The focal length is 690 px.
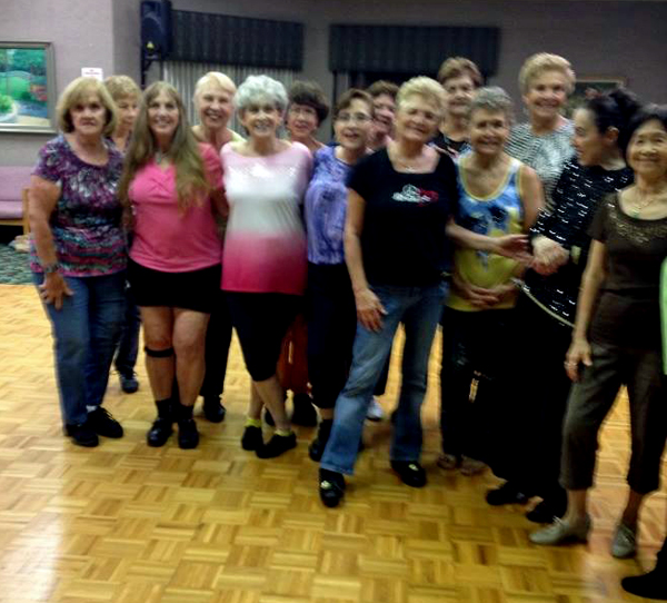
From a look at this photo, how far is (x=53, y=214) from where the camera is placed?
8.47 ft

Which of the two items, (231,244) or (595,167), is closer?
(595,167)

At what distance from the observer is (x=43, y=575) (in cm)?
196

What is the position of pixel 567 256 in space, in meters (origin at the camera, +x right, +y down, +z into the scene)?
(0.72, -0.14, 2.12)

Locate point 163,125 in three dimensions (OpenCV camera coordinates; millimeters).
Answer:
(-619, -644, 2529)

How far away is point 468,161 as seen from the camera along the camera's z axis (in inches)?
94.0

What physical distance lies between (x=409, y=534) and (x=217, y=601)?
0.68m

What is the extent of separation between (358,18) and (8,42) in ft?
12.2

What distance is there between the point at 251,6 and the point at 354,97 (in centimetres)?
595

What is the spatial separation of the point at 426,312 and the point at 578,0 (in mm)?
6611

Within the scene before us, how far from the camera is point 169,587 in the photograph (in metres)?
1.93

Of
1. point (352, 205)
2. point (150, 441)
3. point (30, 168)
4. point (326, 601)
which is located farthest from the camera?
point (30, 168)

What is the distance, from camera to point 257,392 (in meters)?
2.76

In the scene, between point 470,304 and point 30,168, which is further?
point 30,168

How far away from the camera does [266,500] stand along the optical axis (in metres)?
2.43

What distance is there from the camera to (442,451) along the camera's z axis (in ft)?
9.05

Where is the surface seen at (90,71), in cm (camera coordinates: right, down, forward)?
(-242, -228, 689)

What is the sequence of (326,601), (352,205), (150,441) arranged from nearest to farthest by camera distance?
(326,601) < (352,205) < (150,441)

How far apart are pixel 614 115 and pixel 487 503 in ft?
4.51

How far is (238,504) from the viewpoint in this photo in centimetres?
240

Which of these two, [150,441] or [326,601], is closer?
[326,601]

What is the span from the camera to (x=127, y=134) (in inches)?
124

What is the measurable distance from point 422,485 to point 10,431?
172 cm
